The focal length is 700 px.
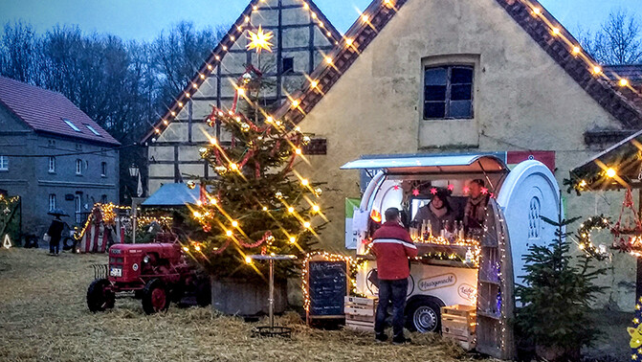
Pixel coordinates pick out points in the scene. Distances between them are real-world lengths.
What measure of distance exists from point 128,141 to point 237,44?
28.7 metres

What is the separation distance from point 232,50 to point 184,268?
11.7 meters

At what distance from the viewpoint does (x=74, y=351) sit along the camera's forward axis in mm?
9089

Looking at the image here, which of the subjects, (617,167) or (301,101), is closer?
(617,167)

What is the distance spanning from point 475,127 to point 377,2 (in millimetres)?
3354

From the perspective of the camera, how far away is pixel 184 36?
54.4m

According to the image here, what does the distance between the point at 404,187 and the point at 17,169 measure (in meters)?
27.6

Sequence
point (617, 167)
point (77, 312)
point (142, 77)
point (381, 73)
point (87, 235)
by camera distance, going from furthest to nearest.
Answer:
point (142, 77), point (87, 235), point (381, 73), point (77, 312), point (617, 167)

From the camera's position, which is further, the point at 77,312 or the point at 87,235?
the point at 87,235

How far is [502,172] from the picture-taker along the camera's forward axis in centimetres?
1252

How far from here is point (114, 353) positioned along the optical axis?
900 cm

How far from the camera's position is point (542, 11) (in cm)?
1376

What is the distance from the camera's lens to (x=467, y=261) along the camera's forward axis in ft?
32.8

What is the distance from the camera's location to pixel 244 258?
11.8 meters

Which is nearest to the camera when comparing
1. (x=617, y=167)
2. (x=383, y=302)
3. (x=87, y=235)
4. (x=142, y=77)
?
(x=617, y=167)

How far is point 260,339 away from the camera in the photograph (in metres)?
10.1

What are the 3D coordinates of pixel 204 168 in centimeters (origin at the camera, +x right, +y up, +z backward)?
(-401, 44, -2365)

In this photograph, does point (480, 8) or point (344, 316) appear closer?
point (344, 316)

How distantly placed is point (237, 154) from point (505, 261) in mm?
5405

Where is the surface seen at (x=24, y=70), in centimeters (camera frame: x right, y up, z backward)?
(-2251, 839, -5116)

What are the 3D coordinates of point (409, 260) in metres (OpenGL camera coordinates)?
(1.29, -1.18, -10.43)

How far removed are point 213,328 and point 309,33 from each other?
13.1 metres

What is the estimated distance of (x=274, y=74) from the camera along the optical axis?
72.4ft
